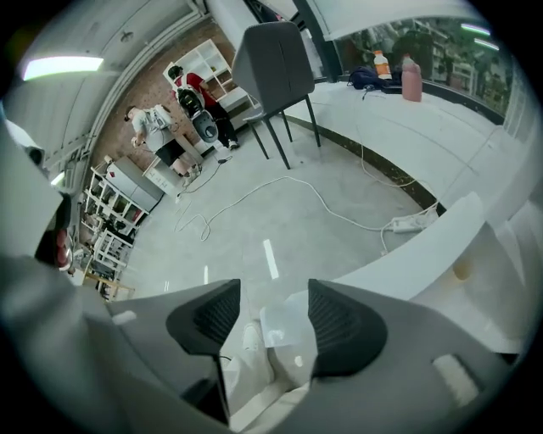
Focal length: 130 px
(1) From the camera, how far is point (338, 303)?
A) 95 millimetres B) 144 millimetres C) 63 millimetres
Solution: C
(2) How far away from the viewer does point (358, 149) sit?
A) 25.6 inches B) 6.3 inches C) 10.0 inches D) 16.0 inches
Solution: A
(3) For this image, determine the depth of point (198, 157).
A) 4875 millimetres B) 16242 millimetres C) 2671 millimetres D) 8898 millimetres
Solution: C
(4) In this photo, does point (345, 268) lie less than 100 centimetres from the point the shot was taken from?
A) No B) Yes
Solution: B
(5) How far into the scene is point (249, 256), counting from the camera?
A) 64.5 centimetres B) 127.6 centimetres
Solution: A
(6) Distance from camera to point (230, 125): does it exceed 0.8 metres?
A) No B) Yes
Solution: B
